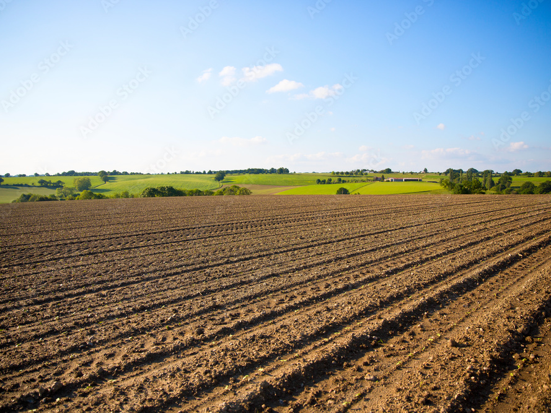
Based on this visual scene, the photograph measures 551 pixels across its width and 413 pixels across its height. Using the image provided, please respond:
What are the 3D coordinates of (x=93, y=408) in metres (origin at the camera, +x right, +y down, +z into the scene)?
(-2.62, 2.92, 4.06)

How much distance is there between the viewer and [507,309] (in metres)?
6.48

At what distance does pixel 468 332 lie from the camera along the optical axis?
566 cm

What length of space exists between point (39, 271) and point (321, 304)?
33.4 feet

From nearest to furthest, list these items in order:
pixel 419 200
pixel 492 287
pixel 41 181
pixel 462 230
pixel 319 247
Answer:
pixel 492 287
pixel 319 247
pixel 462 230
pixel 419 200
pixel 41 181

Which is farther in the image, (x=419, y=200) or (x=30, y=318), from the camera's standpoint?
(x=419, y=200)

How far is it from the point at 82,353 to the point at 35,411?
1.31 metres

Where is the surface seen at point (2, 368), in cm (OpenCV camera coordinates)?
(-477, 283, 492)

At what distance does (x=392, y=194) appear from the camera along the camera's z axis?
190ft

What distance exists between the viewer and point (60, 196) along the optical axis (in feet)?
217

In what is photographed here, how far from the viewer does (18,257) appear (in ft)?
40.1

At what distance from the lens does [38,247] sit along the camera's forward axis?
45.7 ft

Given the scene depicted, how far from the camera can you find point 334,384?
174 inches

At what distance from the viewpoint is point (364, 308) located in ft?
22.0

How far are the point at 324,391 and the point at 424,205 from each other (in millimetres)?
32680

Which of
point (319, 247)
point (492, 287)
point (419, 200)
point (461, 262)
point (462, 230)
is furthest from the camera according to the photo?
point (419, 200)

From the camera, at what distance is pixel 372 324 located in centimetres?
604

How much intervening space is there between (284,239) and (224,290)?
22.9ft

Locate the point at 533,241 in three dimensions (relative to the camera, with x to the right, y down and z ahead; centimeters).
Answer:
(1226, 166, 1304)

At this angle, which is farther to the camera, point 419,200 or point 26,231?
point 419,200

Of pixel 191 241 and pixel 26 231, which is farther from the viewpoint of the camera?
pixel 26 231

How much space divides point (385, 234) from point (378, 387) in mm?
11990

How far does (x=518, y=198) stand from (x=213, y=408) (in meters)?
50.0
